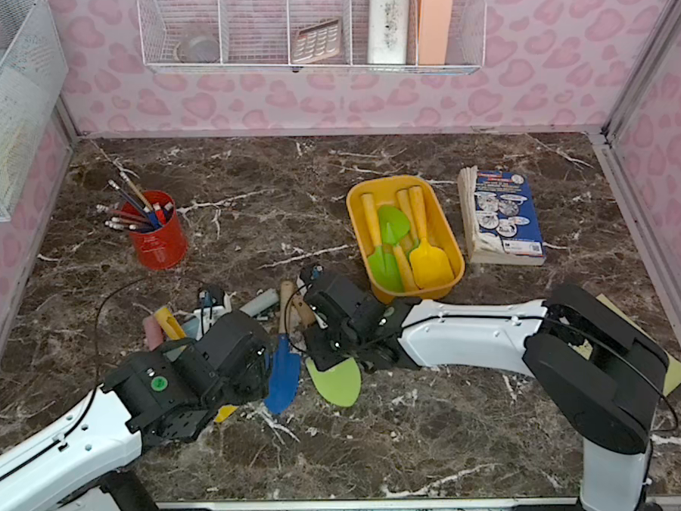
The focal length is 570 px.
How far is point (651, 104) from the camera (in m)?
1.16
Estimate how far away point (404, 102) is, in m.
1.22
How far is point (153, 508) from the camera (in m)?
0.67
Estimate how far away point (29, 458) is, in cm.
47.1
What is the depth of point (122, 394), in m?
0.53
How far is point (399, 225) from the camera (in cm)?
105.1
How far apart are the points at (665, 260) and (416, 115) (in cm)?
55.9
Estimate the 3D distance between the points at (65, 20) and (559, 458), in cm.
110.8
